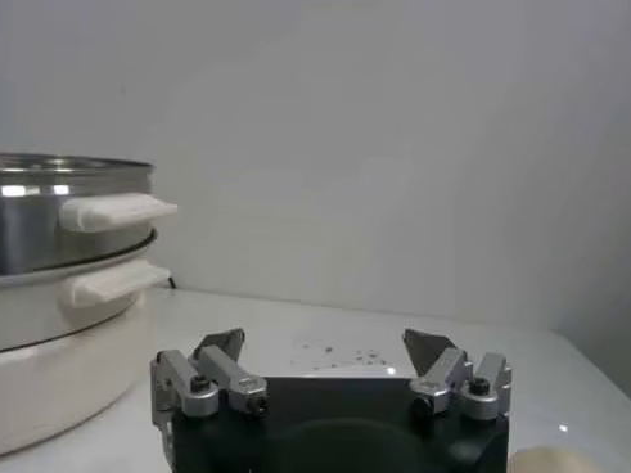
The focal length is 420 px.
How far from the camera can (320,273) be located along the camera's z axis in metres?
0.678

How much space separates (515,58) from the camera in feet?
1.896

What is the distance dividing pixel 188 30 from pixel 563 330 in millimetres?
730

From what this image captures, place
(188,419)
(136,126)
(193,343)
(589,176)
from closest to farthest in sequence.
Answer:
1. (188,419)
2. (193,343)
3. (589,176)
4. (136,126)

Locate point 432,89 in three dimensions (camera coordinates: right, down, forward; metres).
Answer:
(0.166, -0.209, 0.601)

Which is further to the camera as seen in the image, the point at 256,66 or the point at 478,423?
the point at 256,66

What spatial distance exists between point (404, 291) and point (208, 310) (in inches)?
11.94

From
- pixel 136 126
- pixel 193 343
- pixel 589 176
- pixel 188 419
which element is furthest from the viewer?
pixel 136 126

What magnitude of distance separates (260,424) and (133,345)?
31.3 centimetres

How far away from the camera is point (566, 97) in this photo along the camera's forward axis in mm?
577

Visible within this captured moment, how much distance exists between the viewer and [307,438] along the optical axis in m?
0.128

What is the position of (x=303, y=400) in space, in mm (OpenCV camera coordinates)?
(-4, 58, 150)

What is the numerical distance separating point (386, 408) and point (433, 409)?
0.63 inches

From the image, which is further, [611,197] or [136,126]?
[136,126]

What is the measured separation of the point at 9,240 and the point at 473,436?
30.2cm

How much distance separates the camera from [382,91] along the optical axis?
2.008 ft

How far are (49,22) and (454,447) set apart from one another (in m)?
0.829

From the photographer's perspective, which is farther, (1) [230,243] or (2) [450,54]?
(1) [230,243]

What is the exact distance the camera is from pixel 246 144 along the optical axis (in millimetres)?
658

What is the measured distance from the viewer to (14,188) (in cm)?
27.6

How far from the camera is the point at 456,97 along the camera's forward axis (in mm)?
599

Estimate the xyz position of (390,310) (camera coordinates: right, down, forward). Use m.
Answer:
(0.118, 0.118, 0.672)

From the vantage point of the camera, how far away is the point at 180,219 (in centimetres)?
69.6
